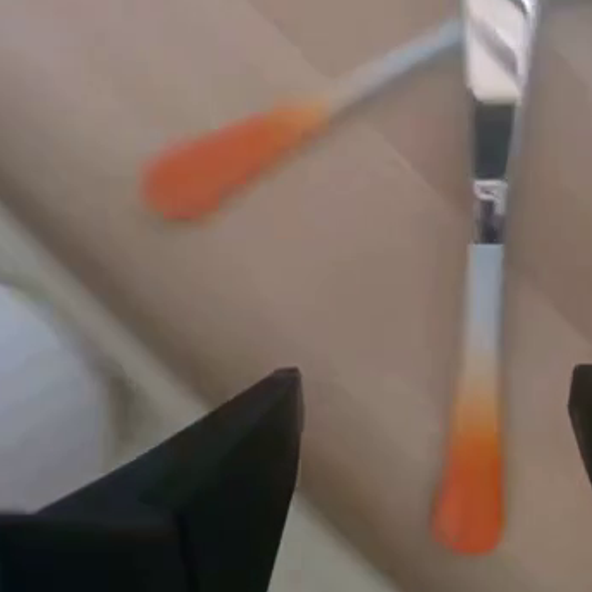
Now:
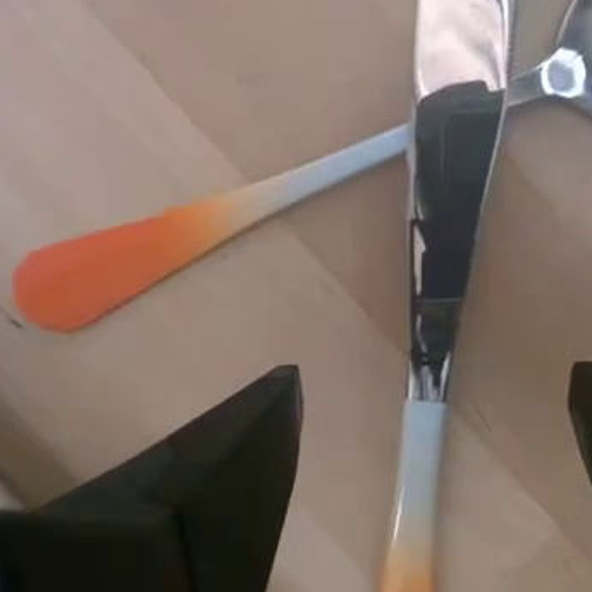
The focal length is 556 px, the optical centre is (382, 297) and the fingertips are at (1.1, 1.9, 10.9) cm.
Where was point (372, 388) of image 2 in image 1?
[441, 247]
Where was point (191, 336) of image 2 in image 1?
[288, 220]
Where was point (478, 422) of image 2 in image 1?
[531, 273]
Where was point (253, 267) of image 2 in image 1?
[338, 157]
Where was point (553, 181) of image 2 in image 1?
[583, 64]
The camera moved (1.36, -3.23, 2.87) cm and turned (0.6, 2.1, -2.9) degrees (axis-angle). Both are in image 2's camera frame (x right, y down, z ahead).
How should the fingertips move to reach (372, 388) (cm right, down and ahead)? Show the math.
Match in image 1: (441, 247)
Lens distortion: small
With the camera's turn undone = (441, 247) rotated by (-0.6, -2.1, 2.9) degrees = (423, 256)
Disparity in y = 256 - 388 = -132 px
Pixels from centre = 256 - 297 = -41 px
Depth = (focal length * move down - pixels from centre * move ahead) / disparity = (556 * (-3.23) - (-41) * 2.87) / (-132) = (-1795.88 - (-117.67)) / (-132) = -1678.21 / (-132) = 12.7 cm
Right of the camera = (x - centre x) * depth / focal length = (372 - 382) * 12.7 / 556 = -0.2 cm
Down from the camera = (y - centre y) * depth / focal length = (388 - 297) * 12.7 / 556 = 2.1 cm
Offset = (right, down, depth) - fingertips = (-0.2, 2.1, 12.7) - (1.1, 1.9, 10.9) = (-1.3, 0.2, 1.8) cm
Is that point where the fingertips would close? no
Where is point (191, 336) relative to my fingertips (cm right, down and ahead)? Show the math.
Match in image 1: (288, 220)
Lens distortion: small
With the camera's turn undone = (288, 220) rotated by (-0.6, -2.1, 2.9) degrees = (271, 220)
Disparity in y = 220 - 336 = -116 px
Pixels from centre = 220 - 297 = -77 px
Depth = (focal length * move down - pixels from centre * move ahead) / disparity = (556 * (-3.23) - (-77) * 2.87) / (-116) = (-1795.88 - (-220.99)) / (-116) = -1574.89 / (-116) = 13.6 cm
Right of the camera = (x - centre x) * depth / focal length = (191 - 382) * 13.6 / 556 = -4.7 cm
Down from the camera = (y - centre y) * depth / focal length = (336 - 297) * 13.6 / 556 = 1.0 cm
Offset = (right, down, depth) - fingertips = (-4.7, 1.0, 13.6) - (1.1, 1.9, 10.9) = (-5.8, -0.9, 2.7) cm
Is that point where the fingertips would close? no
